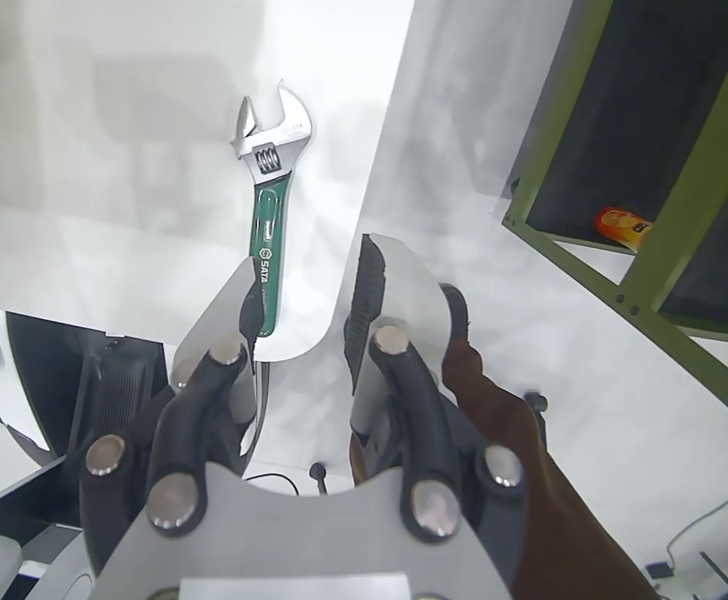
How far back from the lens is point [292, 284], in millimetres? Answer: 223 mm
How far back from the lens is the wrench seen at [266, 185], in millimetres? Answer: 181 mm
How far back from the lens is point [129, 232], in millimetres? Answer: 197 mm
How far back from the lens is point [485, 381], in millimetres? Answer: 849 mm
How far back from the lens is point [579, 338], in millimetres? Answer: 1042 mm
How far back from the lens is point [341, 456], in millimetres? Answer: 1188 mm
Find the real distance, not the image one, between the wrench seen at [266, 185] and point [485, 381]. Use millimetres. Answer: 784 mm
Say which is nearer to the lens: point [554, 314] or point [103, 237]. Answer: point [103, 237]
